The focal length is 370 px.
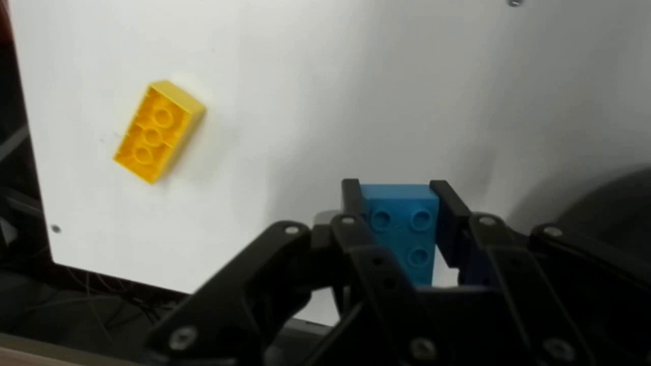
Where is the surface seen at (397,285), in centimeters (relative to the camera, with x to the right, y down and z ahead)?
(1.6, 2.4, 8.7)

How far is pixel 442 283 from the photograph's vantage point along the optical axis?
0.282m

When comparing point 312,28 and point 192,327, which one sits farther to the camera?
point 312,28

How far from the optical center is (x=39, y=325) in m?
1.403

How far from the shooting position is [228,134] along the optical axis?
25.7cm

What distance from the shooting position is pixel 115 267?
1.062 ft

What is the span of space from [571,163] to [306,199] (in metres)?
0.173

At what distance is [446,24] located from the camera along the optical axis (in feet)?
0.691

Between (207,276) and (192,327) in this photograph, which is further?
(207,276)

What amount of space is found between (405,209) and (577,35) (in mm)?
149

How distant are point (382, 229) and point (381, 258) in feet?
0.185

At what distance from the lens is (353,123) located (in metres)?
0.241

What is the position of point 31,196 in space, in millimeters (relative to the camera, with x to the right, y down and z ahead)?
(-1043, 43, 1318)

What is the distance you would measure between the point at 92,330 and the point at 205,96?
1.512 meters

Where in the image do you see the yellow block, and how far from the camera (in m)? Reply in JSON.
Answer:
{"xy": [153, 134], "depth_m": 0.245}

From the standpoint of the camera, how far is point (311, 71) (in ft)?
0.760

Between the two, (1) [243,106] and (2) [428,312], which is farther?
(1) [243,106]

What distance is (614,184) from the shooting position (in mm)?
207
